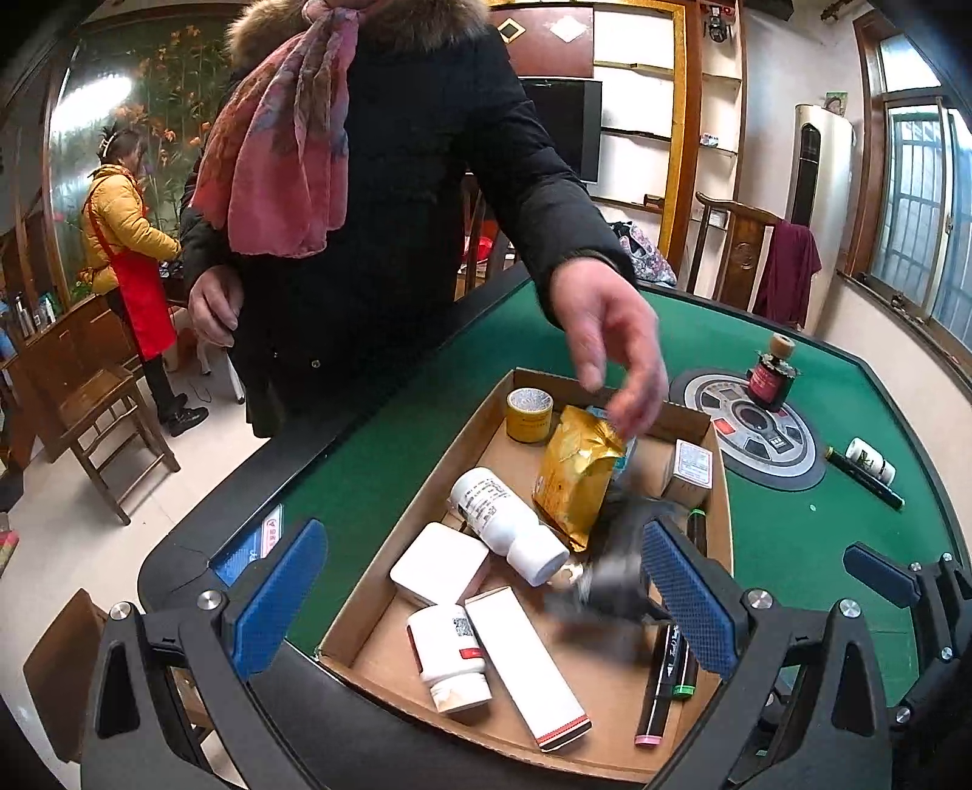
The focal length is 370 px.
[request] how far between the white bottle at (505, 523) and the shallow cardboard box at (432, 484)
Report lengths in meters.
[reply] Approx. 0.061 meters.
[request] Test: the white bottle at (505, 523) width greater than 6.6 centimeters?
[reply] No.
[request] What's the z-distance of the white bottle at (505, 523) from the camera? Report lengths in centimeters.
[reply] Approx. 21.0 centimeters.
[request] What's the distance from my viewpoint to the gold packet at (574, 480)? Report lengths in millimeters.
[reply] Approx. 219 millimeters.
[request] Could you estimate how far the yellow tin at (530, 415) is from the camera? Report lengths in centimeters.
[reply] Approx. 30.8 centimeters.
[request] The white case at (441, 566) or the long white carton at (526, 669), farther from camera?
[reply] The white case.
